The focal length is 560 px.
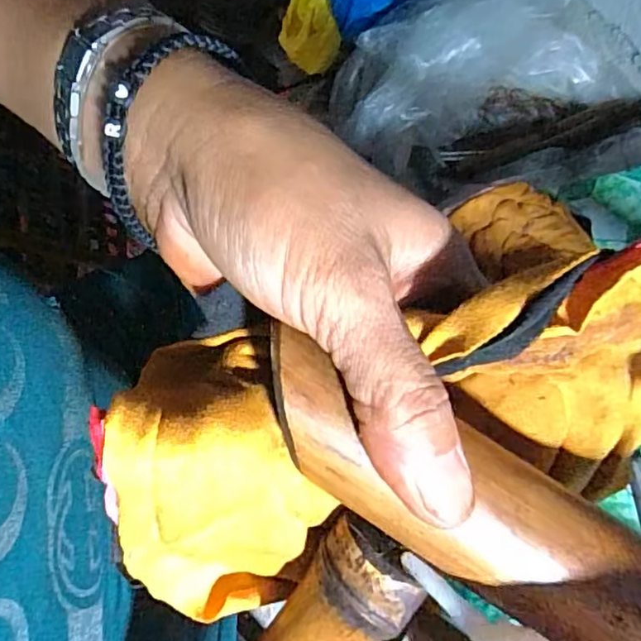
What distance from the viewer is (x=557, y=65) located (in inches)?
27.31

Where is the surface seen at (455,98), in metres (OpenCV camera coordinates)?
(0.151, -0.255, 0.638)

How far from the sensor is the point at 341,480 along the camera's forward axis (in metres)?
0.146

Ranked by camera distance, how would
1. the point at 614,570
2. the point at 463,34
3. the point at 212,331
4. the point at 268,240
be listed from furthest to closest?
1. the point at 463,34
2. the point at 212,331
3. the point at 614,570
4. the point at 268,240

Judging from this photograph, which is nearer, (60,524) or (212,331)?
(212,331)

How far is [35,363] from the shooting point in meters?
0.207

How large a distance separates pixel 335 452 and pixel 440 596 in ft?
0.149

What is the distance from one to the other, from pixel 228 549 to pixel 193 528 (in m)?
0.015

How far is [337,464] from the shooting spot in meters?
0.144

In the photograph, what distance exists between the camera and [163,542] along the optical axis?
0.519 ft

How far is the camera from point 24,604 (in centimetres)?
18.4

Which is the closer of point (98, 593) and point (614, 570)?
point (614, 570)

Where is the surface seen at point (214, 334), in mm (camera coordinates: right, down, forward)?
(-34, 4, 173)

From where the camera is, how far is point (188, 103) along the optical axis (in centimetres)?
13.9

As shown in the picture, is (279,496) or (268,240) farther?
(279,496)

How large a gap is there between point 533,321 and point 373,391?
41mm

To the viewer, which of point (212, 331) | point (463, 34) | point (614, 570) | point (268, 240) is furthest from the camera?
point (463, 34)

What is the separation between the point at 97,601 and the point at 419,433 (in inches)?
6.19

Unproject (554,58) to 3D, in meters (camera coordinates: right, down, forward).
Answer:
(0.282, -0.322, 0.690)

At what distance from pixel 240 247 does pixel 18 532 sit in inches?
5.23

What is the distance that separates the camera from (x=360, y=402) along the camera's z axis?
0.133 meters

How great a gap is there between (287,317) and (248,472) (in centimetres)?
4.8

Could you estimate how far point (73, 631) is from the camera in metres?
0.200
